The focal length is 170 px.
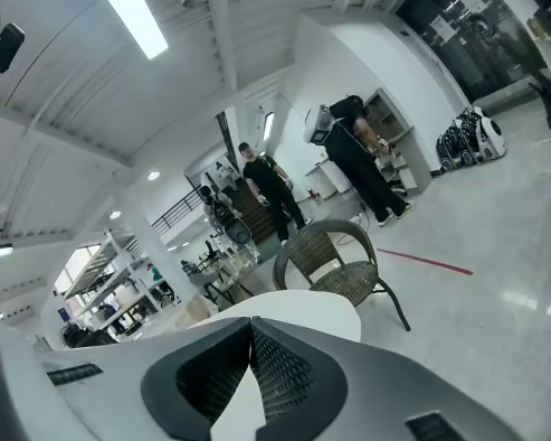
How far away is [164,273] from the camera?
1.85 meters

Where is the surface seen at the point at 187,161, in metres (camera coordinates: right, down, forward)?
(-3.566, -2.488, 6.225)

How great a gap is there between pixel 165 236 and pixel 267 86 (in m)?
6.27

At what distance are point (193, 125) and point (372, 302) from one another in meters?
2.74

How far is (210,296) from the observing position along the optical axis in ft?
5.43

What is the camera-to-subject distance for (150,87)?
124.8 cm

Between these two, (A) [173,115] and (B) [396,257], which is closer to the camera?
(B) [396,257]

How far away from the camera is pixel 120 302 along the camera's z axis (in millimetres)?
1591

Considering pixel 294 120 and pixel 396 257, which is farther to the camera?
pixel 294 120

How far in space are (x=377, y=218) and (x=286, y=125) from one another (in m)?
3.04

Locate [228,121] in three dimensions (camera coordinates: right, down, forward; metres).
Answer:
(-0.876, -1.975, 3.024)

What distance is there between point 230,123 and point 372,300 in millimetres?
3485

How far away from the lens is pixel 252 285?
218.7 centimetres

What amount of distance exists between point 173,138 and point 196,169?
5.27m

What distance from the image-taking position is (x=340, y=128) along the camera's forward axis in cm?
142.3

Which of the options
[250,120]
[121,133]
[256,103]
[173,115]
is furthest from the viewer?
[250,120]

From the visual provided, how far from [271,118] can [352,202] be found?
2252mm

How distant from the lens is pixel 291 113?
126.85 inches

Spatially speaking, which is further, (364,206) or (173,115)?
(364,206)

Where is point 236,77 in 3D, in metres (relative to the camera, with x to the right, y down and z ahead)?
(-0.435, -1.822, 1.776)

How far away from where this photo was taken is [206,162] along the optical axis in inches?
266.72

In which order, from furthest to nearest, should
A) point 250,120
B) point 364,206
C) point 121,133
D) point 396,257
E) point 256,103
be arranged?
point 250,120 → point 256,103 → point 364,206 → point 121,133 → point 396,257

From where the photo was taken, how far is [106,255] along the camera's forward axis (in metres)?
1.57
